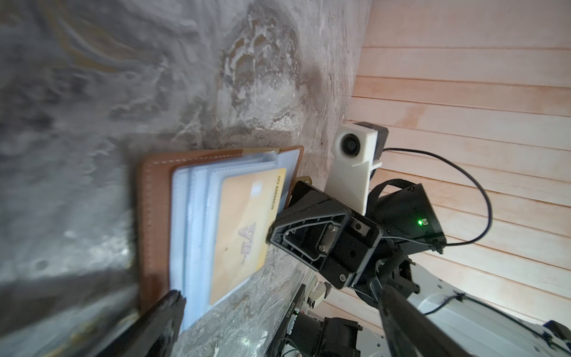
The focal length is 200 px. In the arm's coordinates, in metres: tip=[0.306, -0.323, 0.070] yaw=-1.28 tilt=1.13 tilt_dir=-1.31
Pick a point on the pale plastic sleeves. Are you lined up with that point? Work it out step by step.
Pale plastic sleeves: at (191, 222)
Where the gripper would land if it went straight down: (203, 265)
Error right in the picture: about -0.001 m
Error up in the picture: about 0.028 m
Picture right, in the arm's axes = (cos(yaw), sin(yaw)) = (cos(-1.28), sin(-1.28)) = (0.287, -0.958)
Picture up, in the arm's axes = (-sin(yaw), cos(yaw)) = (0.958, 0.287)
Move = error right * picture right + error up * picture up = -0.001 * (0.287, -0.958) + 0.028 * (0.958, 0.287) = (0.027, 0.009) m
Goal = tip + move = (0.306, -0.323) + (0.027, 0.009) = (0.333, -0.314) m
Length of the move = sqrt(0.027^2 + 0.009^2) = 0.028 m
Lined up (within 0.02 m)? 0.028 >= 0.02, so no
